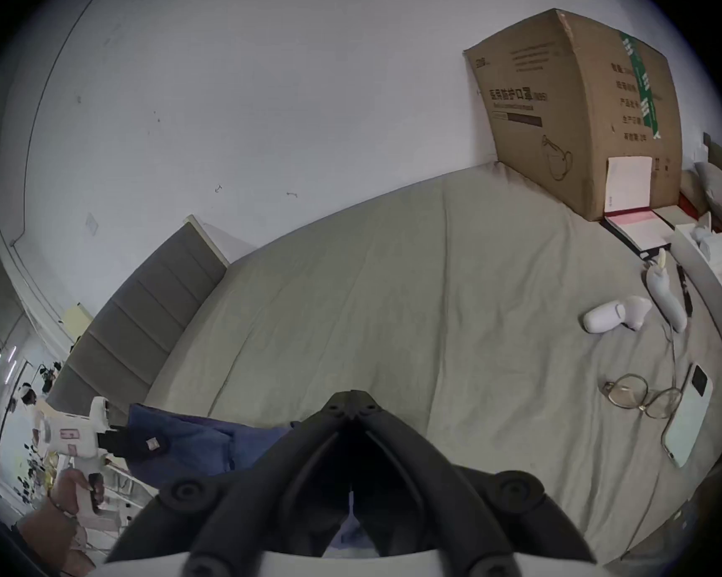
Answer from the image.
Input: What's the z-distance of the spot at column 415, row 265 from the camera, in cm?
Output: About 52.1 centimeters.
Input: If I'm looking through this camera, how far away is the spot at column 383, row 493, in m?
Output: About 0.067 meters.
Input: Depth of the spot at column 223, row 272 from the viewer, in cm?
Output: About 119.7 centimeters.
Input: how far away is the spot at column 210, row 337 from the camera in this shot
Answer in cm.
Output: About 68.3 centimeters.
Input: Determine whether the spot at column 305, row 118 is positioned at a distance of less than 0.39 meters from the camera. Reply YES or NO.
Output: NO.
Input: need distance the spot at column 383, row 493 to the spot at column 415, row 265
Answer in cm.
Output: About 48.5 centimeters.
